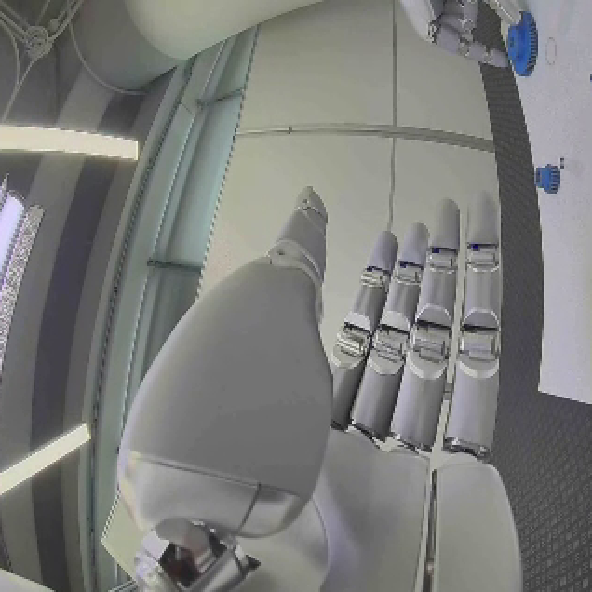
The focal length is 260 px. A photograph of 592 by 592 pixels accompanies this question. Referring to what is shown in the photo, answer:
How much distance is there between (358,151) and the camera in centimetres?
104.5

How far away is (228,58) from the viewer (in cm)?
190.8

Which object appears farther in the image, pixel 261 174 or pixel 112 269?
pixel 112 269

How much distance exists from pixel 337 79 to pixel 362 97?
0.173m

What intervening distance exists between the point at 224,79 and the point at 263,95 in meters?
0.993

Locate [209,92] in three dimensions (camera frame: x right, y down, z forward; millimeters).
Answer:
(-787, -1471, 1919)

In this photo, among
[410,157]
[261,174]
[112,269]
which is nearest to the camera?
[410,157]

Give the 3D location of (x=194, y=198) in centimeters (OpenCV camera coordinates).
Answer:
(-80.2, -61.3, 184.0)

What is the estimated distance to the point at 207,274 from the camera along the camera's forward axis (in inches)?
49.59

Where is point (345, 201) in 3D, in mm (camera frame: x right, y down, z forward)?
(213, -325, 1048)

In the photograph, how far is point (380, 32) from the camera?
1.044 metres

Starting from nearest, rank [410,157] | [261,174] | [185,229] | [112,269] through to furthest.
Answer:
[410,157] < [261,174] < [112,269] < [185,229]

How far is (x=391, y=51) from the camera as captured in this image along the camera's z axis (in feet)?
3.332

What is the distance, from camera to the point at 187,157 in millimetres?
1912

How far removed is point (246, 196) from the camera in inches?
48.38

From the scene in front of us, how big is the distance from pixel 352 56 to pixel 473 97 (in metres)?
0.642

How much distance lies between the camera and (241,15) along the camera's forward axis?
113.0cm

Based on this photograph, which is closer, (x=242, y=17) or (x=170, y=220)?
(x=242, y=17)

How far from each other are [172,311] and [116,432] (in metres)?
1.012

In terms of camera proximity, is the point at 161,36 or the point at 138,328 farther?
the point at 138,328

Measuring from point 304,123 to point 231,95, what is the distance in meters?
1.102

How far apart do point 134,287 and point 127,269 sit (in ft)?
0.491

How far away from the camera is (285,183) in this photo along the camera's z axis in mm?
1159
